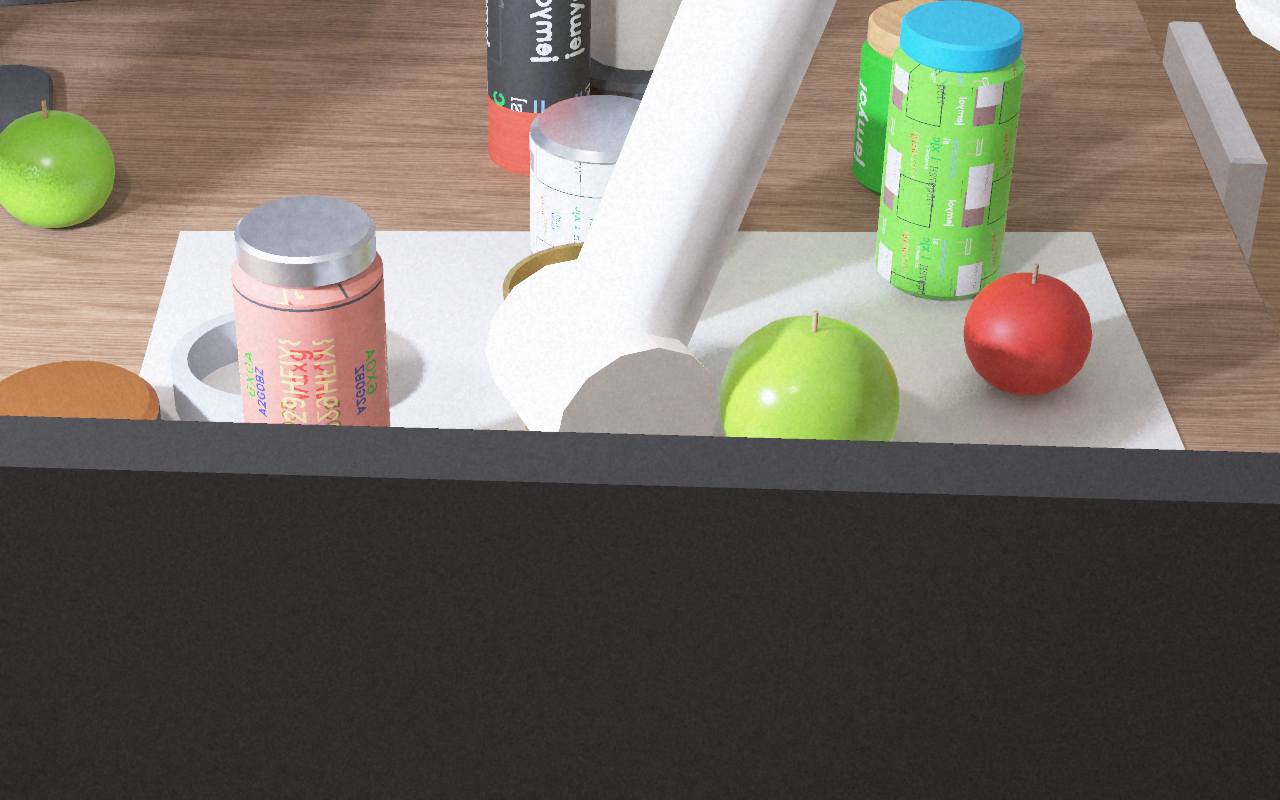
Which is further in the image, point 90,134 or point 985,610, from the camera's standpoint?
point 90,134

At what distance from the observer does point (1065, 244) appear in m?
1.268

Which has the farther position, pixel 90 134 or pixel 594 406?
pixel 90 134

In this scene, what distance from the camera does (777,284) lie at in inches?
48.13

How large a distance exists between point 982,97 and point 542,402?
1.350 feet

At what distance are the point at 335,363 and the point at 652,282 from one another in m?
0.192

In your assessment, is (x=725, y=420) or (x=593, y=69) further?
(x=593, y=69)

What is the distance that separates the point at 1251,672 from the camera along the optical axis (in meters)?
0.512

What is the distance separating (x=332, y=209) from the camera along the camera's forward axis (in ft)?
3.141

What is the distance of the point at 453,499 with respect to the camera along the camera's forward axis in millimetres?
491

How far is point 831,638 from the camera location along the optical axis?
1.670 ft

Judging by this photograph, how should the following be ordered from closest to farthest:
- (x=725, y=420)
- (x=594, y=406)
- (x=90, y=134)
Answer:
(x=594, y=406), (x=725, y=420), (x=90, y=134)

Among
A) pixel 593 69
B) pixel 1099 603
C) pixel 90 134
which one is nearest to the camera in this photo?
pixel 1099 603

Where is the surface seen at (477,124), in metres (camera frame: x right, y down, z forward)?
(-0.099, -0.168, 1.384)

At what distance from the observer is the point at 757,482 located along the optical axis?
48.9cm

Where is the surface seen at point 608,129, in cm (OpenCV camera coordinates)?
(-1.6, -13.5, 112.8)

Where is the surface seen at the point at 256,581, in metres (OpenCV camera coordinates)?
(-0.085, 0.040, 0.504)

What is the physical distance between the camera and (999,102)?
114.9 cm

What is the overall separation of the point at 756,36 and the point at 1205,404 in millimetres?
448

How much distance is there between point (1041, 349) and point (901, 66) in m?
0.169

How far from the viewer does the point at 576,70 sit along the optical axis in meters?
1.303

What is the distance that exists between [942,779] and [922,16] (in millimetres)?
696

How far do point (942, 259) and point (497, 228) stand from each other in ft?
0.830
